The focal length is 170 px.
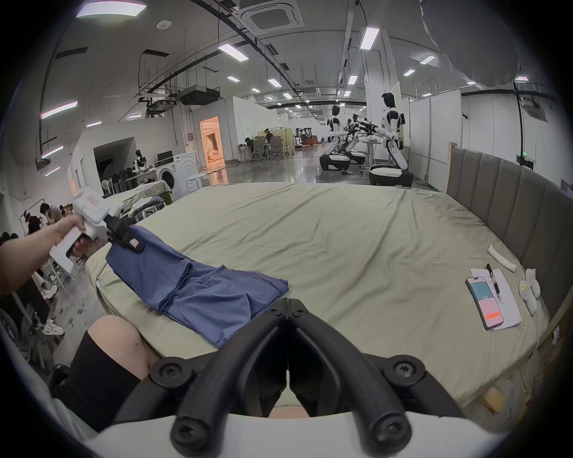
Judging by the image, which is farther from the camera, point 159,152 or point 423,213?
point 159,152

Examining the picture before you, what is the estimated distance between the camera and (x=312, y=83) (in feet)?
20.317

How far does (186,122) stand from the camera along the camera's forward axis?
6036 millimetres

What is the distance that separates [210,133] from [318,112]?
5273 mm

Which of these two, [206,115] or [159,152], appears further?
[206,115]

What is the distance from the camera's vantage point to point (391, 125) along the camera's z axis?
1817 mm

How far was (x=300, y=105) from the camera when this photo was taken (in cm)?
662.2

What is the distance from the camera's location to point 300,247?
0.478 m

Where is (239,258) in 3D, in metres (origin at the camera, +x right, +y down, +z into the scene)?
(-0.130, 0.082, 0.454)

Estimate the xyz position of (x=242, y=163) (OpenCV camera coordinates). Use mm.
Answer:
(-1902, -2853, 6853)

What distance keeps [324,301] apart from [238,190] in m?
0.982

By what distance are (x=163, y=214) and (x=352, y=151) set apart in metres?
5.256

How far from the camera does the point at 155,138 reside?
203.91 inches

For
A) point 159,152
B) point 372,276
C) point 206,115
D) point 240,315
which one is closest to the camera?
point 240,315

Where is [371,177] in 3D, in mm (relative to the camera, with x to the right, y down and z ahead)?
(1379, -842, 2458)

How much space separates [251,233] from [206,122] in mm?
8806

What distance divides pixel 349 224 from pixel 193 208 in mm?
828

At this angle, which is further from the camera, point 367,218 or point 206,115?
point 206,115

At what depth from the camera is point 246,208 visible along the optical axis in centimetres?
79.3

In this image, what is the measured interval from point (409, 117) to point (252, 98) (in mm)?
7415

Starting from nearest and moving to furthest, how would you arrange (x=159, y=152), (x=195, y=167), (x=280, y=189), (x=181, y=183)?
(x=280, y=189), (x=181, y=183), (x=195, y=167), (x=159, y=152)

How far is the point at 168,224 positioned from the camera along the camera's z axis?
0.724 meters

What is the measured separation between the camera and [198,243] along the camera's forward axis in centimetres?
54.0
